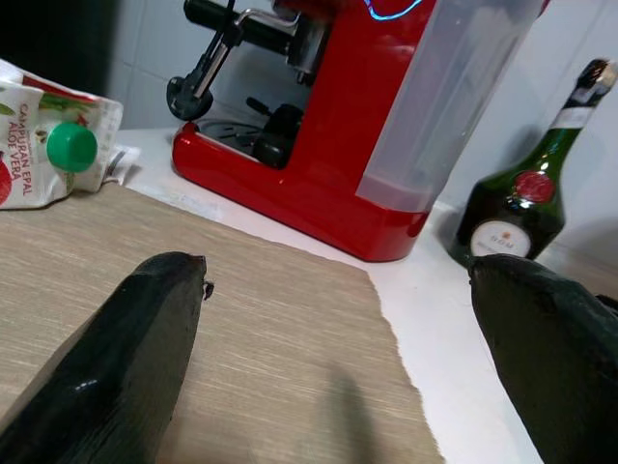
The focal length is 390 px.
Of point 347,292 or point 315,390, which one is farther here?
point 347,292

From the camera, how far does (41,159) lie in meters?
0.222

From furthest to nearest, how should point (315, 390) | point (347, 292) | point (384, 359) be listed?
point (347, 292) > point (384, 359) > point (315, 390)

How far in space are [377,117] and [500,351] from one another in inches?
9.90

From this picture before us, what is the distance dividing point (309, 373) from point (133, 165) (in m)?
0.262

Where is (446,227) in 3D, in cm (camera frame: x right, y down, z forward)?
(18.3, -0.1, 51.6)

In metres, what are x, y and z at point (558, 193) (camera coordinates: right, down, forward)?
(0.259, -0.036, 0.400)

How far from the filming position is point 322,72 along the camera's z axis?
0.317 meters

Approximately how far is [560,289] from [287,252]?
0.237m

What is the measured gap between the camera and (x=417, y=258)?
405mm

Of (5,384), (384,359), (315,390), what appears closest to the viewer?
(5,384)

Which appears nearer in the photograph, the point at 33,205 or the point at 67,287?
the point at 67,287

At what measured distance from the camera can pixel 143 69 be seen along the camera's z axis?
59.9 cm

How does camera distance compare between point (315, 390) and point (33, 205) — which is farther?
point (33, 205)

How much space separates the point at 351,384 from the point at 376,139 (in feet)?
0.656

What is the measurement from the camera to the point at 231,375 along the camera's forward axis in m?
0.163

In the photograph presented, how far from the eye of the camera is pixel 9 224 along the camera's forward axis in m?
0.203

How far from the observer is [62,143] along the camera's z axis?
22.3cm

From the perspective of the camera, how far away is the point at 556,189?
1.305 ft

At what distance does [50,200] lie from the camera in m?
0.235

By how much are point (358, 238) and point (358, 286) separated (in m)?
0.063

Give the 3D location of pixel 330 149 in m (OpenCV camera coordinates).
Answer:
(0.018, -0.067, 0.329)

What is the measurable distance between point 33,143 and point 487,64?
315 mm
